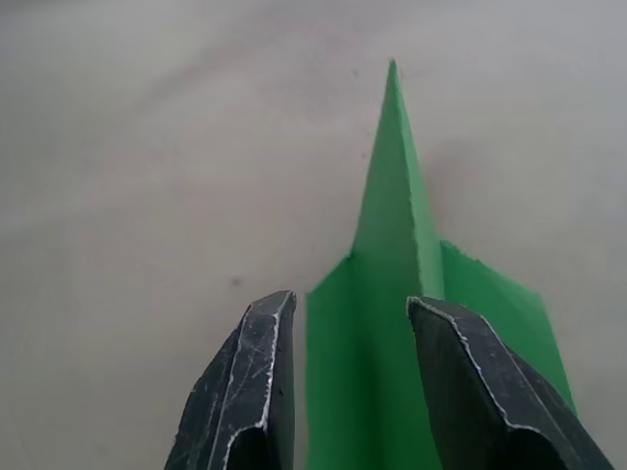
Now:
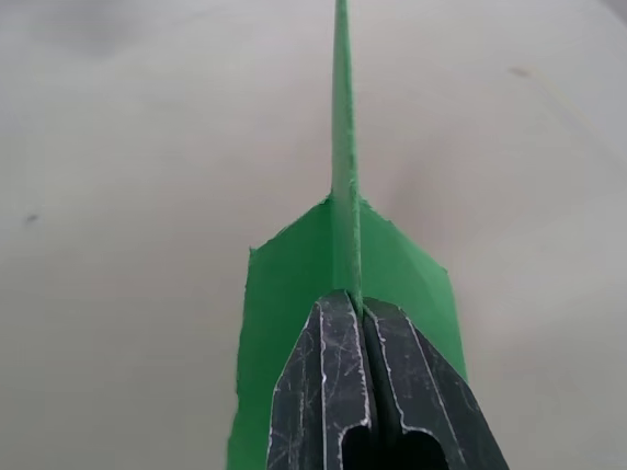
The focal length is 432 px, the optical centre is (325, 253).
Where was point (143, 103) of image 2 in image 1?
[349, 171]
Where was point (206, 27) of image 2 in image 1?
[422, 93]
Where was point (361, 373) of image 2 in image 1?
on the gripper
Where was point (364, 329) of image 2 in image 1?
on the gripper
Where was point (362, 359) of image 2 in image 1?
on the gripper
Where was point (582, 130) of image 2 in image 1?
out of view
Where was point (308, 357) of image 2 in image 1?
on the gripper
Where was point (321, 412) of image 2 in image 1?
on the gripper
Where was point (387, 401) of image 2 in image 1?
on the gripper
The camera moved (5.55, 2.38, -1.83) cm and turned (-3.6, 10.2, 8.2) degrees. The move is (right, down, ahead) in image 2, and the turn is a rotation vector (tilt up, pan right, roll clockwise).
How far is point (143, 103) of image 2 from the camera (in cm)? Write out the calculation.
In image 1: (349, 171)
Lens distortion: small
Corrected for the turn = (349, 171) rotated by (3.6, -10.2, -8.2) degrees = (258, 145)
Parallax in x = 258 - 143 = 115 px
Pixels from centre = 258 - 325 = -67 px
Depth = (focal length * move right - pixels from centre * move ahead) / parallax = (432 * 5.55 - (-67) * (-1.83)) / 115 = (2397.6 - 122.61) / 115 = 2274.99 / 115 = 19.8 cm
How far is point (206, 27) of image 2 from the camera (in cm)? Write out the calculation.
In image 1: (422, 93)
Lens distortion: small
Corrected for the turn = (422, 93) rotated by (3.6, -10.2, -8.2) degrees = (320, 58)
Parallax in x = 320 - 206 = 114 px
Pixels from centre = 320 - 325 = -5 px
Depth = (focal length * move right - pixels from centre * move ahead) / parallax = (432 * 5.55 - (-5) * (-1.83)) / 114 = (2397.6 - 9.15) / 114 = 2388.45 / 114 = 21.0 cm
